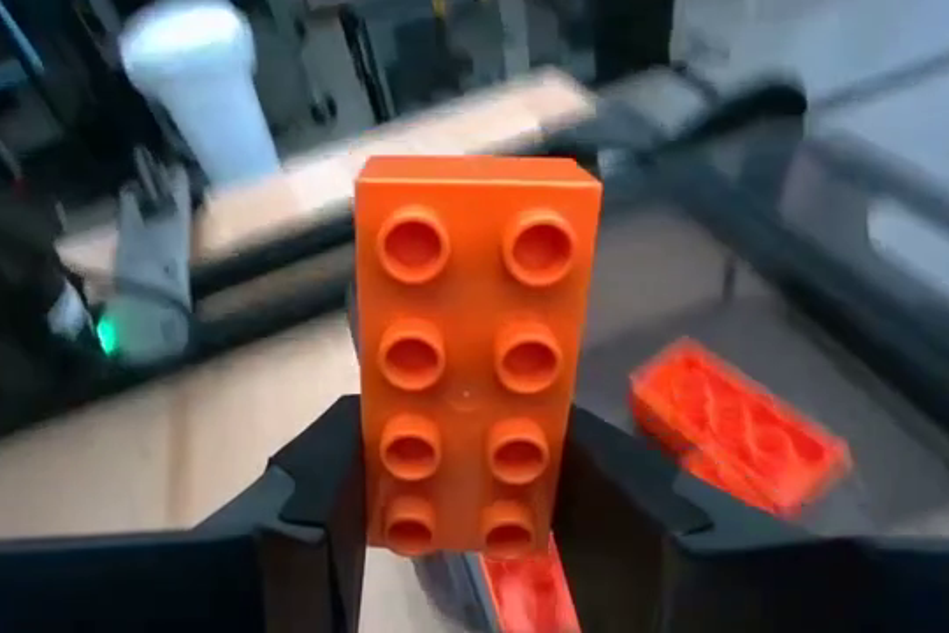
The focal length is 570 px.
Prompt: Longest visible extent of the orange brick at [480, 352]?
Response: It's about 6.1 centimeters long.

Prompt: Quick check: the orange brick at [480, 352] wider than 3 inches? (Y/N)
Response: N

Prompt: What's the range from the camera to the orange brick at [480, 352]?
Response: Maybe 7.8 centimeters.

